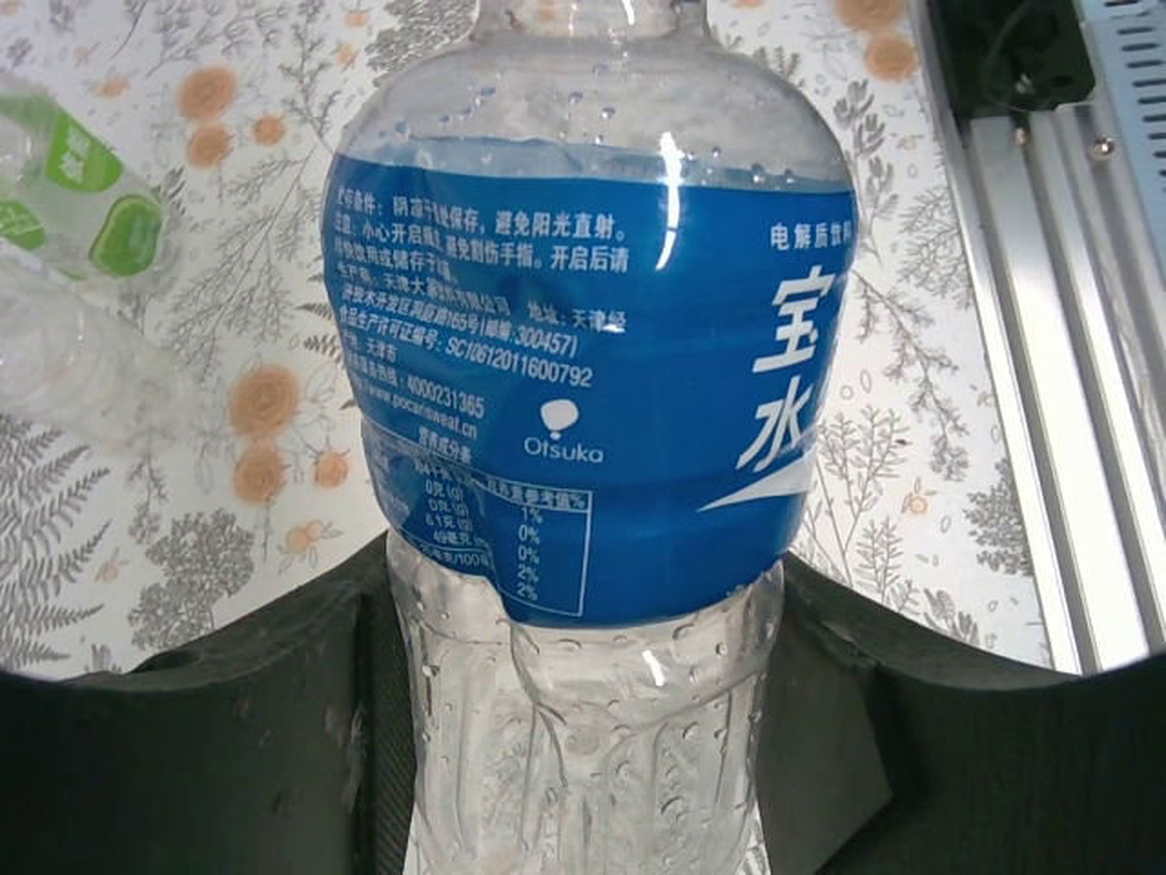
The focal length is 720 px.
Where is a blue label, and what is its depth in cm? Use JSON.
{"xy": [589, 363], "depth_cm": 6.3}
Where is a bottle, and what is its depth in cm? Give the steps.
Location: (82, 374)
Endpoints: (52, 425), (108, 316)
Size in the image = sqrt((108 - 52)**2 + (425 - 316)**2) = 123 px
Real size ~ 5.7 cm
Depth = focal length * real size / size in the image = 720 * 5.7 / 123 = 33.4 cm
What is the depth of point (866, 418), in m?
0.344
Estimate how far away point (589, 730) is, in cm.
8.5
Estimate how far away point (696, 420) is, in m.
0.066
